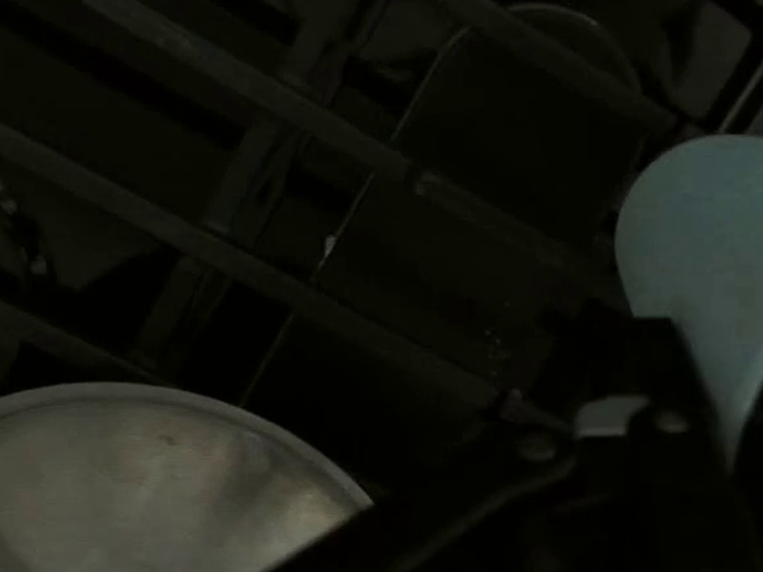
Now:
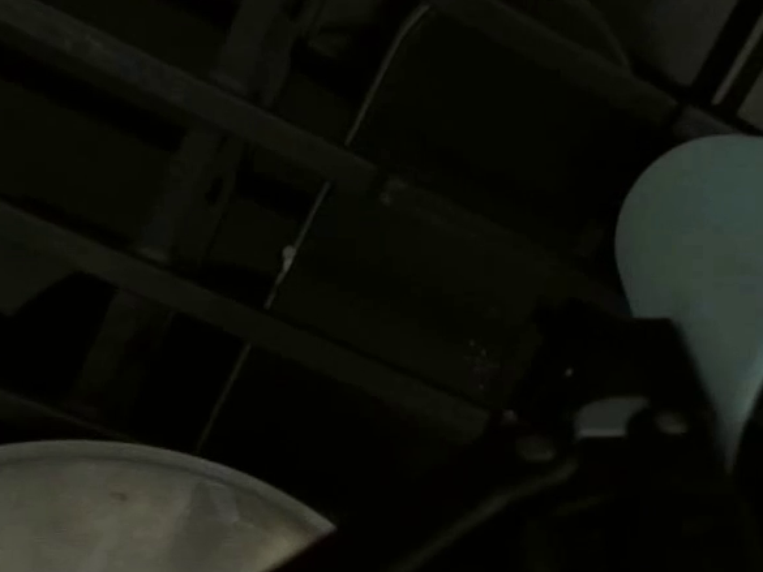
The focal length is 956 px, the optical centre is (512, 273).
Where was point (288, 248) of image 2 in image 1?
[330, 237]
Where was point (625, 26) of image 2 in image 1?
[641, 57]
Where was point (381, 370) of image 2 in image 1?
[404, 344]
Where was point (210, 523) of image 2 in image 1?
[245, 469]
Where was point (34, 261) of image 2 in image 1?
[109, 231]
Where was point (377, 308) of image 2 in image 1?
[405, 293]
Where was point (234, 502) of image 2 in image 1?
[266, 453]
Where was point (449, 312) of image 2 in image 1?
[469, 301]
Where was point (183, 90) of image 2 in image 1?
[253, 84]
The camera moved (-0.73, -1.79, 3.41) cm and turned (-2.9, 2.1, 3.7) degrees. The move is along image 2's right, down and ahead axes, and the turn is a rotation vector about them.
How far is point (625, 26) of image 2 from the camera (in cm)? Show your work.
In image 1: (641, 57)
Lens distortion: small
Corrected for the turn = (641, 57) rotated by (2.9, -2.1, -3.7) degrees = (591, 0)
Parallax in x = 591 − 625 = -34 px
Pixels from centre = 591 − 512 = 79 px
Depth = (focal length × move right − pixels from centre × move ahead) / parallax = (956 × (-0.73) − 79 × 3.41) / (-34) = (-697.88 − 269.39) / (-34) = -967.27 / (-34) = 28.4 cm
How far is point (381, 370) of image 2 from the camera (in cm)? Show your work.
In image 1: (404, 344)
Lens distortion: small
Corrected for the turn = (404, 344) rotated by (2.9, -2.1, -3.7) degrees = (372, 304)
Parallax in y = 304 − 370 = -66 px
Pixels from centre = 304 − 273 = 31 px
Depth = (focal length × move down − pixels from centre × move ahead) / parallax = (956 × (-1.79) − 31 × 3.41) / (-66) = (-1711.24 − 105.71) / (-66) = -1816.95 / (-66) = 27.5 cm
